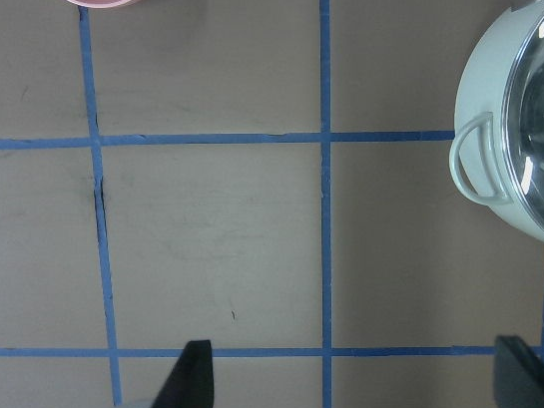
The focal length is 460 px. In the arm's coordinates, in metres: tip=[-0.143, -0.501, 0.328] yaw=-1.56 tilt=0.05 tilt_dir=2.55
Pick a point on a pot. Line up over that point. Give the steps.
Pot: at (485, 72)
Spot straight below the gripper: (333, 192)
Error right in the image ≈ 0.122 m
Error up in the image ≈ 0.114 m
Image right, in the arm's axes = (cos(yaw), sin(yaw)) = (cos(-1.56), sin(-1.56)) = (0.011, -1.000)
Image up, in the arm's axes = (-sin(yaw), cos(yaw)) = (1.000, 0.011)
Move = error right × image right + error up × image up = 0.122 × (0.011, -1.000) + 0.114 × (1.000, 0.011) = (0.115, -0.121) m
New position = tip + move = (-0.143, -0.501) + (0.115, -0.121) = (-0.028, -0.622) m
Length of the move = √(0.115² + (-0.121)²) = 0.167 m
Lined up before moving (within 0.02 m)? 0.167 ≥ 0.02, so no
